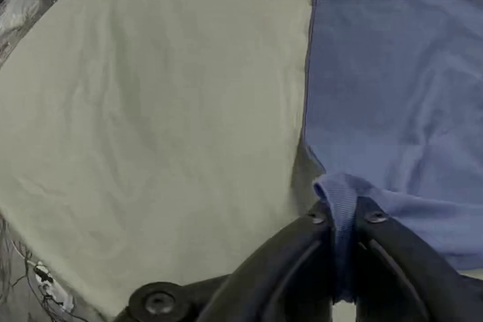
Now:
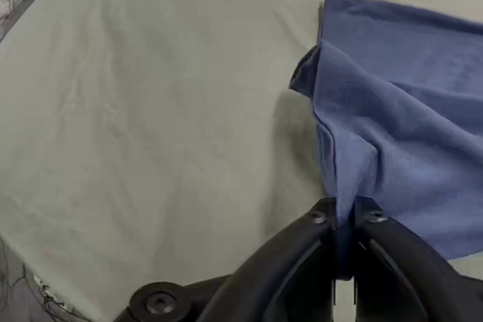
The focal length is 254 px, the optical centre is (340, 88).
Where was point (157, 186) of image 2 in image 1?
[150, 166]
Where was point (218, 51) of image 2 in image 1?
[213, 51]
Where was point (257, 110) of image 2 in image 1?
[243, 101]
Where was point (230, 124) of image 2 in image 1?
[218, 113]
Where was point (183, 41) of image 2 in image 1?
[183, 44]
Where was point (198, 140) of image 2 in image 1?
[190, 126]
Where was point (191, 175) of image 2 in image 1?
[180, 156]
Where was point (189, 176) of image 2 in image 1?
[179, 157]
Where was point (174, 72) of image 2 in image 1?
[173, 69]
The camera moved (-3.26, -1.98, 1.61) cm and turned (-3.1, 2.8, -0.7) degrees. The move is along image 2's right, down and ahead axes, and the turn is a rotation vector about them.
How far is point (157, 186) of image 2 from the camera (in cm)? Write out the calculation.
Match in image 1: (150, 166)
Lens distortion: too large to triangulate
Depth by eye ≈ 15.4 cm
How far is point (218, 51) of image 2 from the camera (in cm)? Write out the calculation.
Match in image 1: (213, 51)
Lens distortion: too large to triangulate
Depth by eye ≈ 24.1 cm
